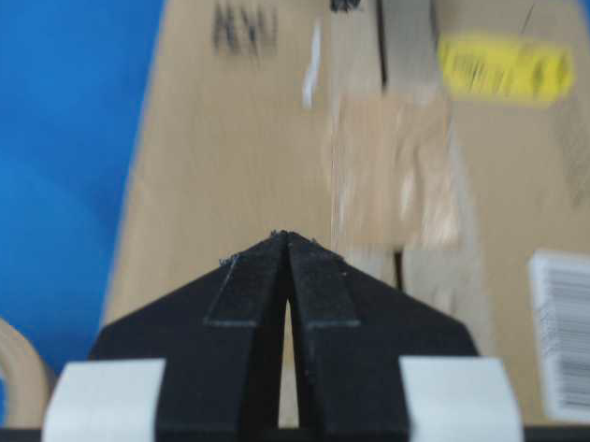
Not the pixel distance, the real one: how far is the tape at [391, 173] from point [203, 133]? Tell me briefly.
Straight-line distance, the tape at [391, 173] to point [203, 133]: 3.4in.
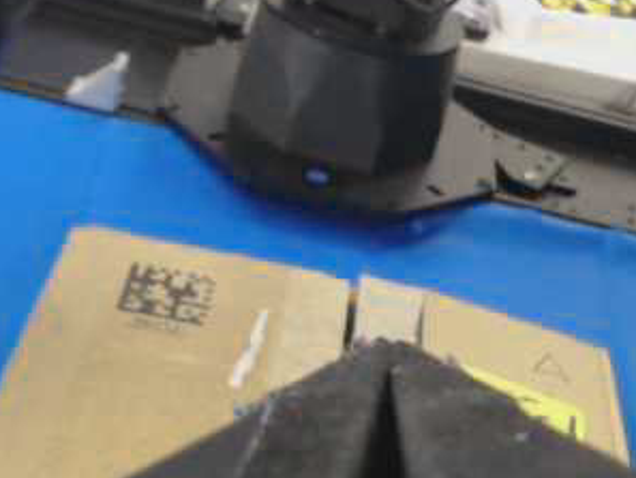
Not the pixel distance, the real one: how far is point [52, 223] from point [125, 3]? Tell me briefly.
Straight-line distance, point [52, 223] to point [125, 3]: 11.1in.
